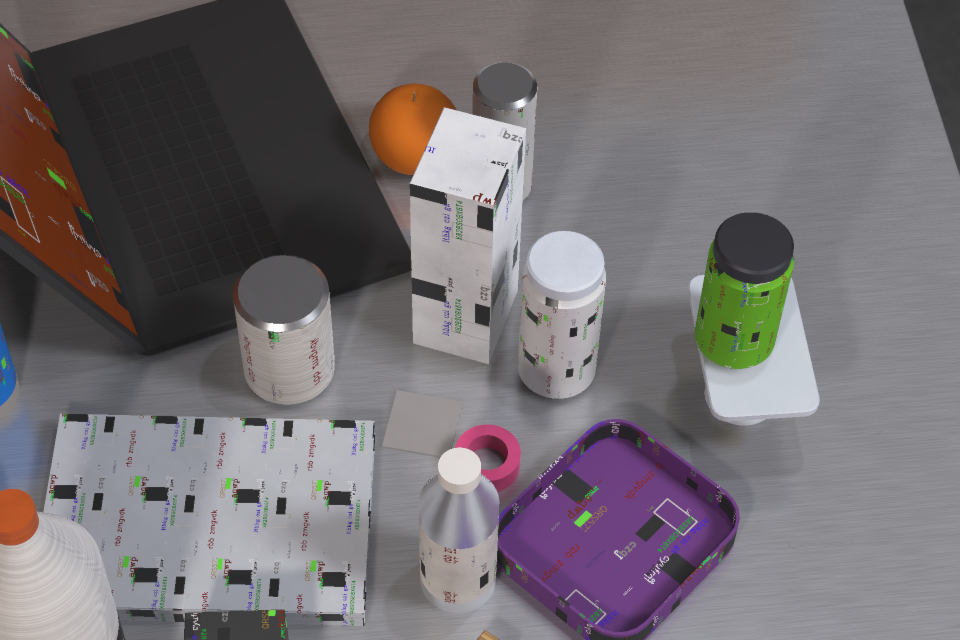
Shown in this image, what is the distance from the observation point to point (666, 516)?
1.53 m

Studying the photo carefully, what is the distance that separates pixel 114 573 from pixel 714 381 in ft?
1.57

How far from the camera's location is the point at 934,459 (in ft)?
5.13

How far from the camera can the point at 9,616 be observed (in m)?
1.20

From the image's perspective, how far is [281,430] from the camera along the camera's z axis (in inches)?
60.94

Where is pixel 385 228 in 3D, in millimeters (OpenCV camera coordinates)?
(-81, -78, 1677)

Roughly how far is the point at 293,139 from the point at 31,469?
1.261 feet

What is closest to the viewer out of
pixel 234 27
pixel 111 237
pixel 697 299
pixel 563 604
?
pixel 563 604

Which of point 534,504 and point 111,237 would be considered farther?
point 111,237

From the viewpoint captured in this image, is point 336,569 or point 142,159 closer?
point 336,569

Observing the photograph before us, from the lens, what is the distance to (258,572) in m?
1.47

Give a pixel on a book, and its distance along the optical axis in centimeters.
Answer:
(222, 512), 150.4 centimeters

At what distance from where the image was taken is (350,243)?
5.469 ft

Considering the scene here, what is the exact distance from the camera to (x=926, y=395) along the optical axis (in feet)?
5.25

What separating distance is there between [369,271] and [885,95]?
0.51 metres

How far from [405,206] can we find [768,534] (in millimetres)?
433

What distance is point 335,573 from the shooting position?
1.47 metres

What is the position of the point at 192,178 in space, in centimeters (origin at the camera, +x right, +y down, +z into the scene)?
(-25.0, -12.3, 170.5)
